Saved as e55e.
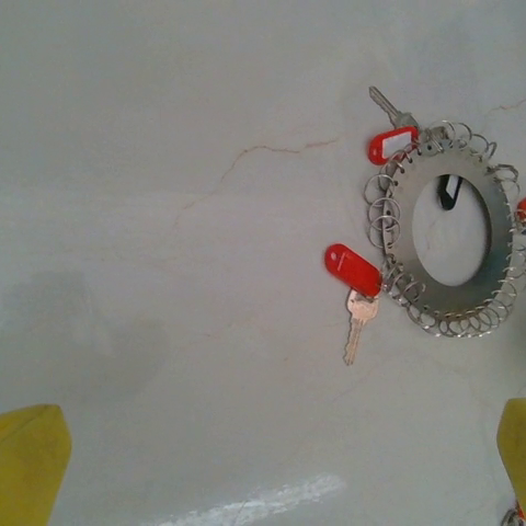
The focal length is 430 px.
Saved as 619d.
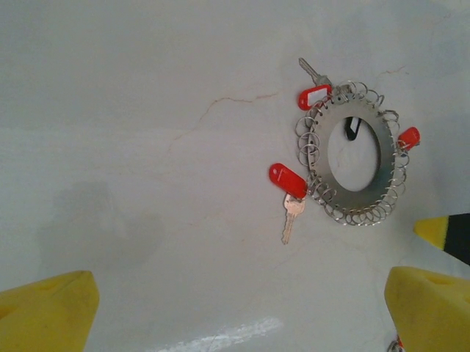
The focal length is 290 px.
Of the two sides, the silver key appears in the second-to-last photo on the right.
